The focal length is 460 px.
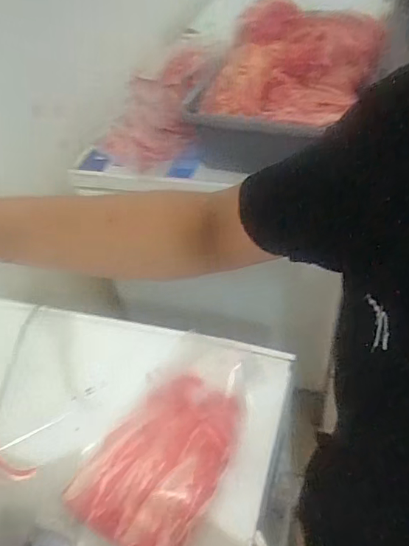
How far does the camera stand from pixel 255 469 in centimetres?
57.6

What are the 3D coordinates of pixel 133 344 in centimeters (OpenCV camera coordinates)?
(-11.8, 11.9, 76.5)

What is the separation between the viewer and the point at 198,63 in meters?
1.03

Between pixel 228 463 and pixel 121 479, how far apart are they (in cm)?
13.4

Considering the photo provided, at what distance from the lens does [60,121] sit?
1.17m

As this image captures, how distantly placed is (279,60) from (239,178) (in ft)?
0.80

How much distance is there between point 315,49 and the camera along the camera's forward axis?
0.92 m

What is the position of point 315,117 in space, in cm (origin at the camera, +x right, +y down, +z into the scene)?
(21.0, -29.3, 88.8)

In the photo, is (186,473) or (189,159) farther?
(189,159)

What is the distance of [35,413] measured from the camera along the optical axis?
0.78 m

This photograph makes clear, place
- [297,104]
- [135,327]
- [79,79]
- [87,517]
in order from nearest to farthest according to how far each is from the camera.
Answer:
[87,517], [135,327], [297,104], [79,79]

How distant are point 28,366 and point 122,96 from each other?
2.499 feet

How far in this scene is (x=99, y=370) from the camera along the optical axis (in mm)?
786

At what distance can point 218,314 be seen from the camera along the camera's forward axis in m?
1.22

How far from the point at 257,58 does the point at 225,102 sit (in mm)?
114

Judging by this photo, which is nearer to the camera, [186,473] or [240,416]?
[186,473]

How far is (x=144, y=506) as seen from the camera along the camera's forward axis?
0.54 m

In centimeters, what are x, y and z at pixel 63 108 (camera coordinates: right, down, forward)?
(-33.7, -39.0, 113.2)

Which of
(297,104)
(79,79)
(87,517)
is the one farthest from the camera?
(79,79)

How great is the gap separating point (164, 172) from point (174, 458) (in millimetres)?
698

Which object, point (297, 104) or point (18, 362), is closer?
point (18, 362)

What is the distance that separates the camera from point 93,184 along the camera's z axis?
1.12m

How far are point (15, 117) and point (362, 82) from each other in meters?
0.77
